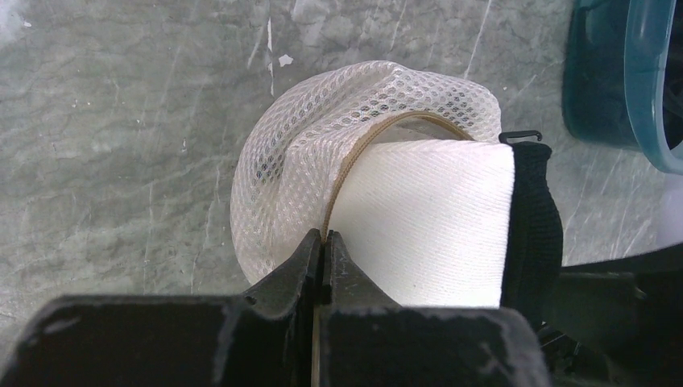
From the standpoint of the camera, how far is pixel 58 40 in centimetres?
14.9

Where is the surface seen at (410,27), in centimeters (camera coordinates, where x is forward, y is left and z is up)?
(24.1, -4.9, 11.8)

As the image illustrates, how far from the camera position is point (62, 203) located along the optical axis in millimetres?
158

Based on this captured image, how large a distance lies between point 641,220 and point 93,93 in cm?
63.8

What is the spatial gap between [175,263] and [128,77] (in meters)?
0.095

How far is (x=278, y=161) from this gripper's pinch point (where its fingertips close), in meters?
0.052

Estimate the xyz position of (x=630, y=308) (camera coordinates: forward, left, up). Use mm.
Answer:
(176, -149, -58)

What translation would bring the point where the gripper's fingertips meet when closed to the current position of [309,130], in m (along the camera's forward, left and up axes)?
(0.018, 0.009, 0.049)

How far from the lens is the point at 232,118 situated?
19.0 centimetres

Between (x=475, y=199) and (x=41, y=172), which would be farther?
(x=41, y=172)

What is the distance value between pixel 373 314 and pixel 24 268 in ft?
0.623

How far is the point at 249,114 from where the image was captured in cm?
19.5

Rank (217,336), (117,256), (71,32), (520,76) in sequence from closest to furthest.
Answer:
(217,336), (71,32), (117,256), (520,76)

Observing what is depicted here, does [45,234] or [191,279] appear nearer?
[45,234]

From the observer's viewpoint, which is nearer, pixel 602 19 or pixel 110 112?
pixel 110 112

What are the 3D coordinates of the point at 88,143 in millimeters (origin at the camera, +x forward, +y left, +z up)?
(159, 117, 24)

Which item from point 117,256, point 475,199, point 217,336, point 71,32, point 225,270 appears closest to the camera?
point 217,336

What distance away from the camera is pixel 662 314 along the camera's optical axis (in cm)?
17.2

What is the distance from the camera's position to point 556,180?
1.182 feet

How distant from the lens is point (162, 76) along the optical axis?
171 mm

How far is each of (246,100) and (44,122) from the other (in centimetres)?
9.1

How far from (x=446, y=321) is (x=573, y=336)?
8.47 inches

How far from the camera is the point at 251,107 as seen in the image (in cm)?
19.4

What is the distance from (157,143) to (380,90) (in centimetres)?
11.3

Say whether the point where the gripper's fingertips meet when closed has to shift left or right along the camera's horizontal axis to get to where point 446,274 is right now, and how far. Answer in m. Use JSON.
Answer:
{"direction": "right", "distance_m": 0.048}

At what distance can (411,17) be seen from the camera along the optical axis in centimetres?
24.1

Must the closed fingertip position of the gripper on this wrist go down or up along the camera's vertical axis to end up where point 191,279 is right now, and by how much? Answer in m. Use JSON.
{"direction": "down", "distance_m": 0.029}
